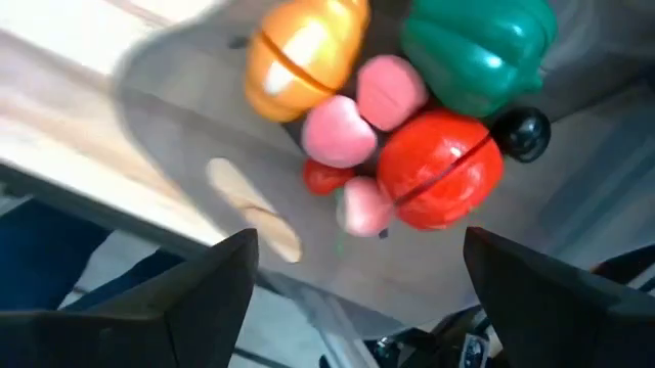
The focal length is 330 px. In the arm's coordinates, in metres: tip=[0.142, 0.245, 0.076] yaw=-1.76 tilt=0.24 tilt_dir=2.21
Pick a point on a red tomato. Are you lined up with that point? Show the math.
Red tomato: pixel (440, 168)
Where the gripper would land: (376, 156)
Error right in the image ≈ 0.026 m
Error up in the image ≈ 0.009 m (measured in the arm's xy plane; from this camera angle, the point appears below the landing spot)
Image right, in the arm's axes = (cos(yaw), sin(yaw)) = (cos(-1.76), sin(-1.76)) = (-0.188, -0.982)
Image up, in the arm's axes = (-sin(yaw), cos(yaw)) = (0.982, -0.188)
Move = error right × image right + error up × image up = 0.026 × (-0.188, -0.982) + 0.009 × (0.982, -0.188) = (0.004, -0.027) m
Goal = tip + move = (0.142, 0.245) + (0.004, -0.027) = (0.146, 0.218) m
Length of the move = √(0.004² + (-0.027)²) = 0.027 m
Lined up (within 0.02 m)? 0.027 ≥ 0.02, so no
